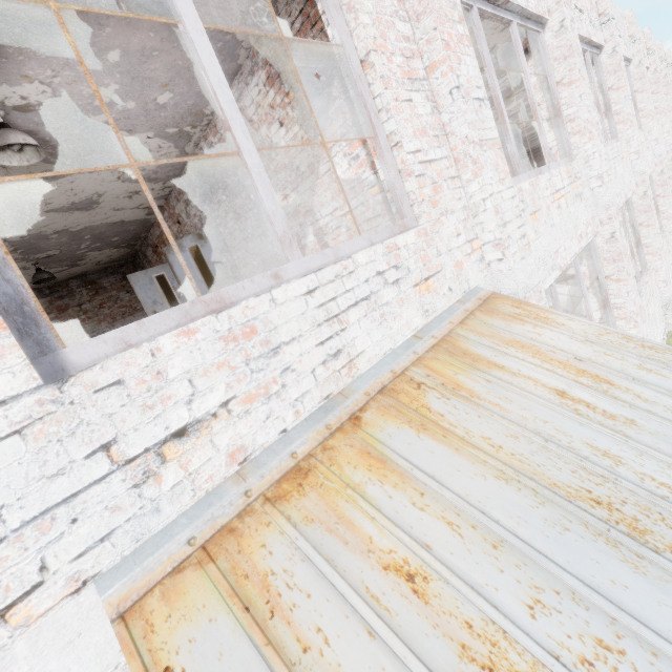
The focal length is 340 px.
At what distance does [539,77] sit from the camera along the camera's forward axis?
5.80m

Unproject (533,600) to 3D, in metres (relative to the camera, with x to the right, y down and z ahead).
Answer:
(0.67, 0.89, 1.14)

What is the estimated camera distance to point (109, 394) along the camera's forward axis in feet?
4.19

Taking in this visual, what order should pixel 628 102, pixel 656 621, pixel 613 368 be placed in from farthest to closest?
pixel 628 102 > pixel 613 368 > pixel 656 621

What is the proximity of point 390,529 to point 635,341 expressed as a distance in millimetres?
2261

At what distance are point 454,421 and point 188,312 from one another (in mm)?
1451

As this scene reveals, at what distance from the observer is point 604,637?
1.06m

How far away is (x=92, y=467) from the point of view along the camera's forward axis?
1.22m

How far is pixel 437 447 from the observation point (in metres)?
1.64

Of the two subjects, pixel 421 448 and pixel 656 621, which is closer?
pixel 656 621

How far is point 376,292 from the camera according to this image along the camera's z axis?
2248 mm

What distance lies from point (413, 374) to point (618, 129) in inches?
426

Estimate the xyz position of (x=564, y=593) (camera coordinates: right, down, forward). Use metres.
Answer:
(0.78, 0.88, 1.15)

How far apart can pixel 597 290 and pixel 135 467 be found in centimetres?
797

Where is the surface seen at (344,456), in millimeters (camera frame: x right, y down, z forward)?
(43, 574, 1605)

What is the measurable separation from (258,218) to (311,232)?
1127 millimetres

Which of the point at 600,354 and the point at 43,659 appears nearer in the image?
the point at 43,659

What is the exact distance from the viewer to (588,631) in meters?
1.07

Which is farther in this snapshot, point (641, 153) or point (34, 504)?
point (641, 153)

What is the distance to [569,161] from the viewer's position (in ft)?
18.7

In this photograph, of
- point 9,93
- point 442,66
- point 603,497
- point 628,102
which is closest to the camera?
point 603,497

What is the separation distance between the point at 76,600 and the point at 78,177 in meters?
5.51

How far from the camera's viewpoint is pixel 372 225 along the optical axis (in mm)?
3621
